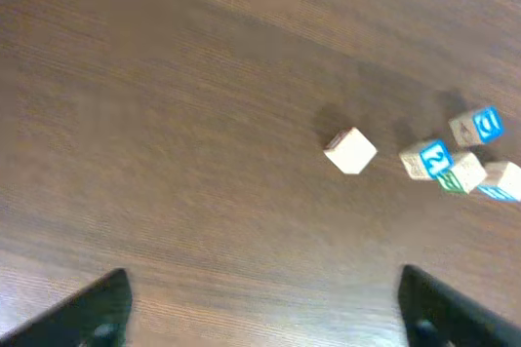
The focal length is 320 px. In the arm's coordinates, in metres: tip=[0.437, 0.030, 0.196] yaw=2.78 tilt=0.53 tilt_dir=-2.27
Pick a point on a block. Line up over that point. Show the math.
Block: pixel (477, 127)
Going straight down, the gripper lands at: (224, 217)
Gap right in the image: about 0.252 m
Gap up in the image: about 0.092 m
Image right, in the arm's axes = (cos(yaw), sin(yaw)) = (cos(2.78), sin(2.78)) = (-0.935, 0.354)
Image up, in the arm's axes = (-sin(yaw), cos(yaw)) = (-0.354, -0.935)
Move = gap right * image right + gap up * image up = 0.252 * (-0.935, 0.354) + 0.092 * (-0.354, -0.935) = (-0.268, 0.003) m
Target = tip + move = (0.437, 0.030) + (-0.268, 0.003) = (0.169, 0.033) m
Distance to move = sqrt((-0.268)^2 + 0.003^2) = 0.268 m
Lined up before the move (within 0.02 m)? 0.268 >= 0.02, so no
